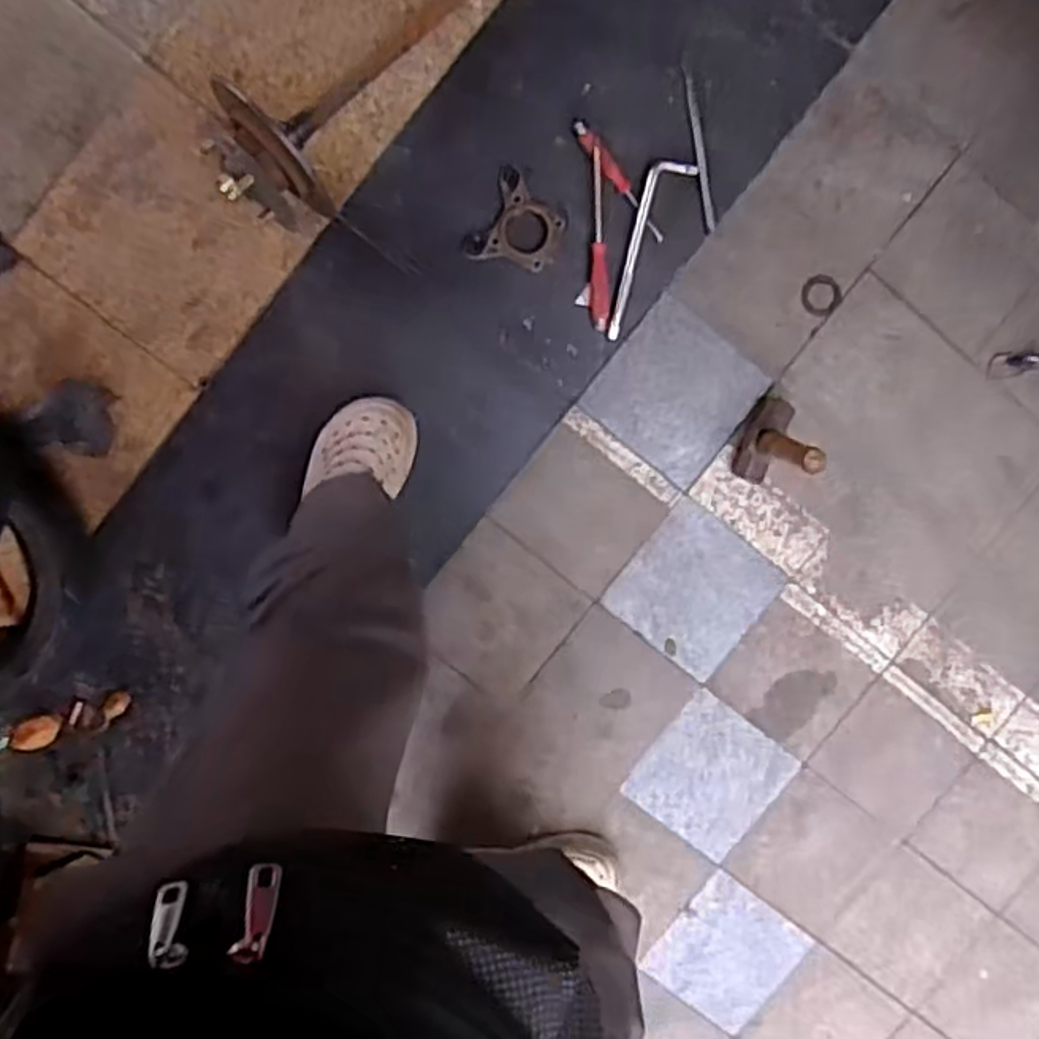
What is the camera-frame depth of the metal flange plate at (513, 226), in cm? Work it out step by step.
Edge pixels: (518, 169), (472, 260)
Real size across the view ≈ 13.8 cm
Size in pixels = √((518 - 472)² + (260 - 169)²) = 102 px
Focal length ≈ 940 px
Depth = focal length × real size / size in pixels = 940 × 13.8 / 102 = 127.2 cm
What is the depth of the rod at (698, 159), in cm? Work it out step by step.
Edge pixels: (687, 66), (711, 234)
Real size across the view ≈ 22.8 cm
Size in pixels = √((711 - 687)² + (234 - 66)²) = 170 px
Depth = focal length × real size / size in pixels = 940 × 22.8 / 170 = 126.1 cm
